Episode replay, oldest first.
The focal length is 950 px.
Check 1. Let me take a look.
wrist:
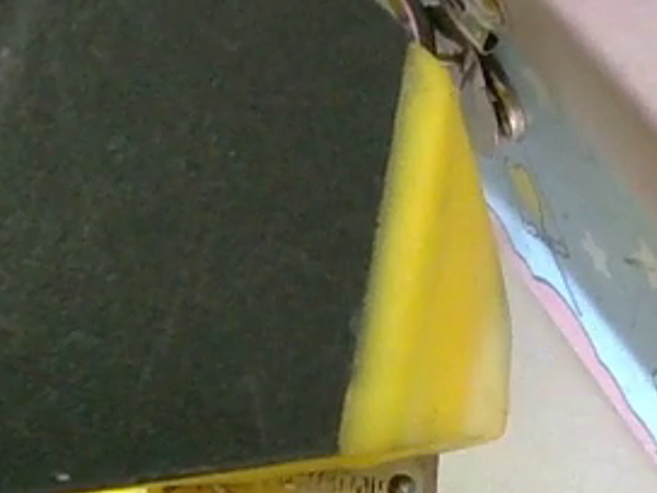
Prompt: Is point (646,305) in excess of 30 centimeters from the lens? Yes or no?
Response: no

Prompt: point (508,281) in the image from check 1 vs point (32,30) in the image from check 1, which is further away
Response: point (508,281) in the image from check 1

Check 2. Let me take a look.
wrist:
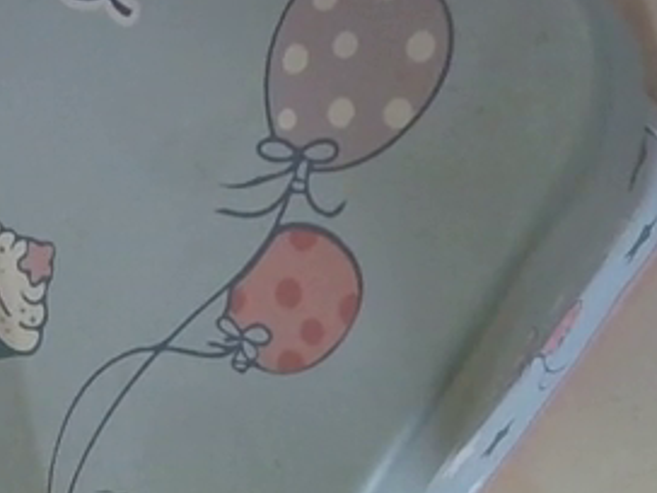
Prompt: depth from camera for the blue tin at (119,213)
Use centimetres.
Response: approximately 8.2 centimeters

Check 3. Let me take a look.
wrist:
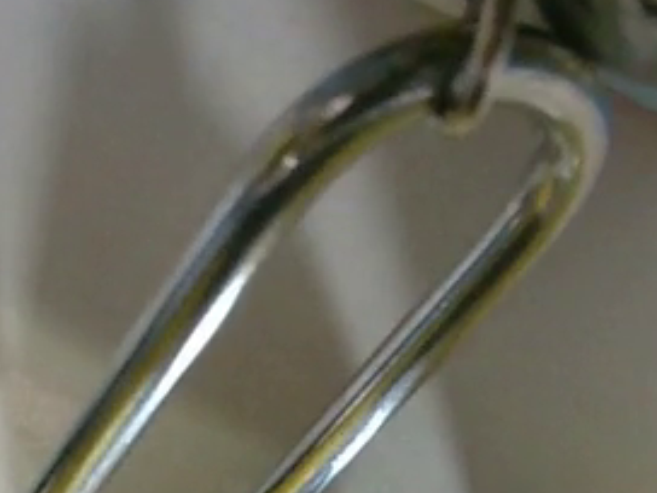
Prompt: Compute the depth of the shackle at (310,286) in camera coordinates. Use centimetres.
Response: approximately 9.5 centimeters

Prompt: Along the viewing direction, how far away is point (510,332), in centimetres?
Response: approximately 9.2 centimeters

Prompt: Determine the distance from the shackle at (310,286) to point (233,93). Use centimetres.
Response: approximately 2.0 centimeters

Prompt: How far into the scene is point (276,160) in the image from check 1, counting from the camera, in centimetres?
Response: approximately 7.1 centimeters

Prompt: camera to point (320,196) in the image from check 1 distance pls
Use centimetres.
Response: approximately 7.2 centimeters

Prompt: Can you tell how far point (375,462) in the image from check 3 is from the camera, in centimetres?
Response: approximately 9.5 centimeters

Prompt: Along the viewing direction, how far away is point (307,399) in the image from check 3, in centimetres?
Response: approximately 9.5 centimeters

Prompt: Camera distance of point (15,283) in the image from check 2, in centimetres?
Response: approximately 8.7 centimeters

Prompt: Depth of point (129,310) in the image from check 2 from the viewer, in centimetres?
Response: approximately 8.1 centimeters

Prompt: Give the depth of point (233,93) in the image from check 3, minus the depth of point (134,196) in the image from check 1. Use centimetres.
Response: 3.0 centimeters

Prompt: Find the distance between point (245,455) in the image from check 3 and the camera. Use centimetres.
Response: approximately 9.7 centimeters

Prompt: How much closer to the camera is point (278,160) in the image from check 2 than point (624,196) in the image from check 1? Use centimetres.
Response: 2.2 centimeters

